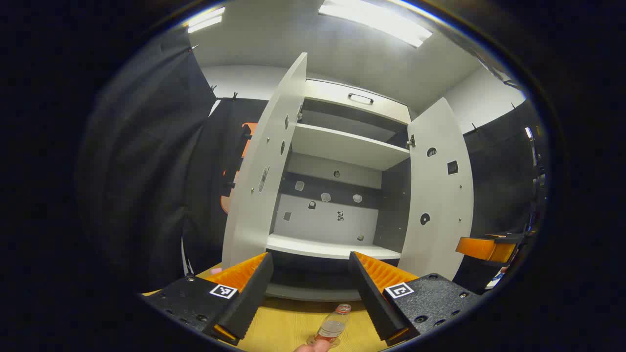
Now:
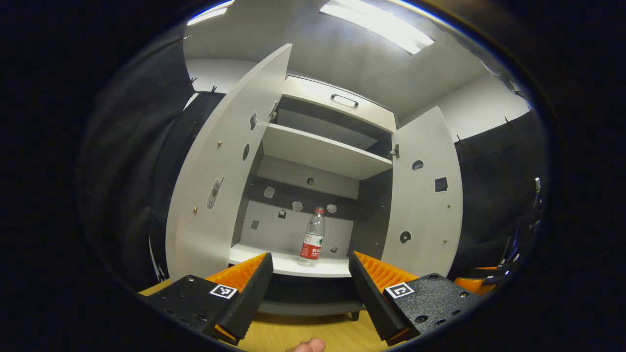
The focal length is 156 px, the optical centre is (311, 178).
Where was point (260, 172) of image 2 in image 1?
[290, 168]
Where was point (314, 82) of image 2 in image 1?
[330, 84]
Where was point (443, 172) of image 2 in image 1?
[453, 156]
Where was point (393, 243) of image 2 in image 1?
[415, 226]
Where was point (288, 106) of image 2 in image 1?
[310, 107]
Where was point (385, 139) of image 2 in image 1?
[401, 131]
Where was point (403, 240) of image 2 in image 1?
[423, 222]
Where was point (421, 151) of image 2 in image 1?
[434, 139]
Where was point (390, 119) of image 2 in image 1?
[404, 112]
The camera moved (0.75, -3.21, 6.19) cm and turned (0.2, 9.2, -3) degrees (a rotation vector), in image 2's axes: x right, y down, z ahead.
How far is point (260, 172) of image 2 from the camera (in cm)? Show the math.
Match in image 1: (290, 168)
Lens distortion: small
With the camera's turn undone = (290, 168) rotated by (-0.2, -9.2, 3) degrees = (264, 166)
Shift in y = 166 − 172 = -6 px, too small to triangulate
Depth ≈ 64.0 cm
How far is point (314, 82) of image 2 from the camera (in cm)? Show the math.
Match in image 1: (330, 84)
Lens distortion: too large to triangulate
Depth ≈ 52.5 cm
